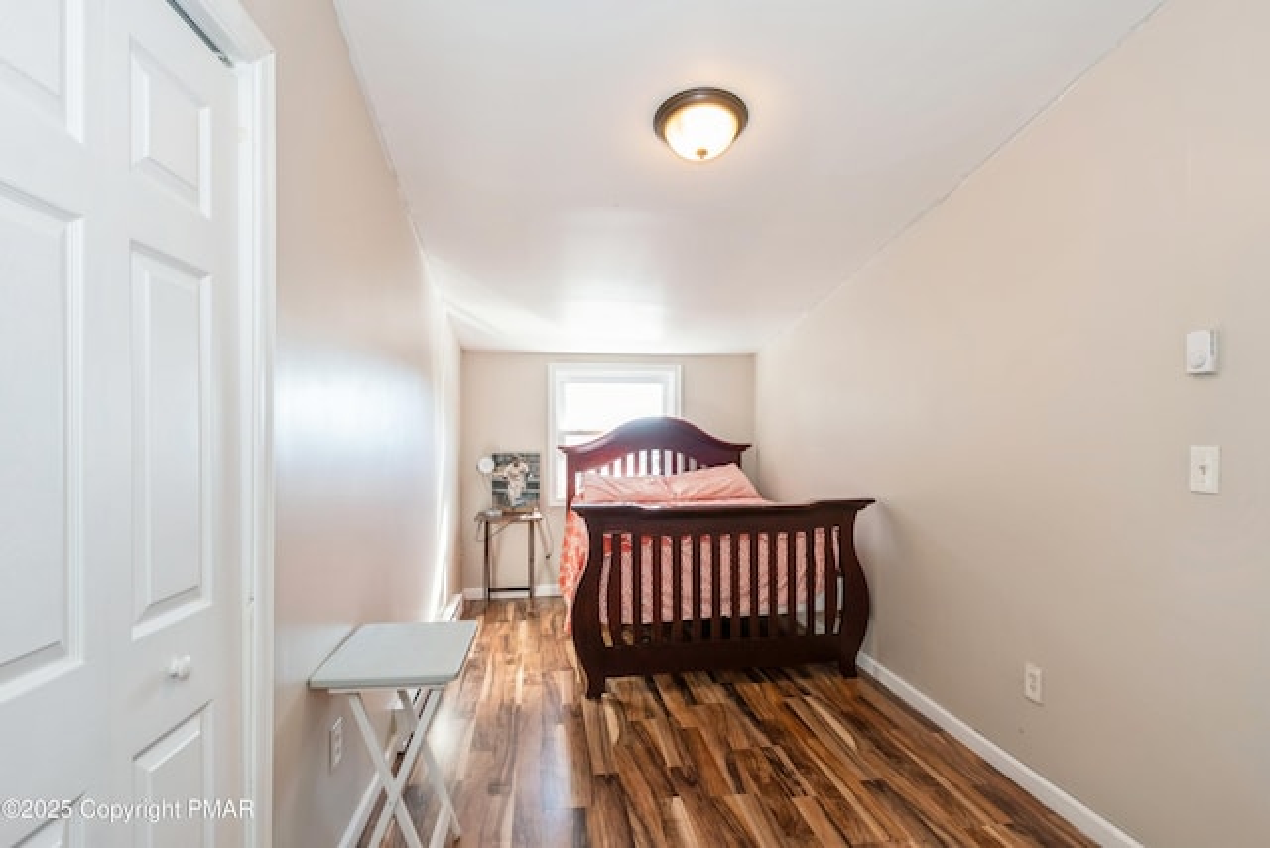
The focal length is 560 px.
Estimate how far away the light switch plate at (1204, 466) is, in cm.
143.0
